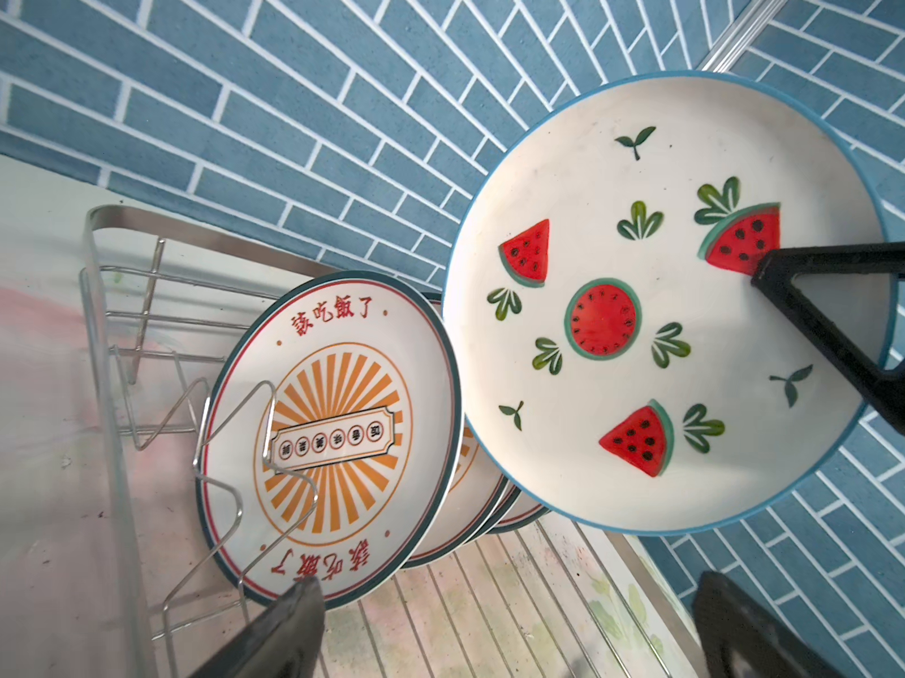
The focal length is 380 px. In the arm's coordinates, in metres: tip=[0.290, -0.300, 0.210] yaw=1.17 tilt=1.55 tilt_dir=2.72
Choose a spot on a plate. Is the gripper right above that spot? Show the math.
Plate: pixel (660, 403)
Spot straight below the gripper: below the image
Error right in the image ≈ 0.072 m
Error up in the image ≈ 0.102 m
Image right, in the arm's axes = (cos(yaw), sin(yaw)) = (cos(1.17), sin(1.17)) = (0.390, 0.921)
Image up, in the arm's axes = (-sin(yaw), cos(yaw)) = (-0.921, 0.390)
Move = error right × image right + error up × image up = 0.072 × (0.390, 0.921) + 0.102 × (-0.921, 0.390) = (-0.066, 0.106) m
New position = tip + move = (0.290, -0.300) + (-0.066, 0.106) = (0.224, -0.194) m
Length of the move = √((-0.066)² + 0.106²) = 0.125 m
Lined up (within 0.02 m)? 0.125 ≥ 0.02, so no
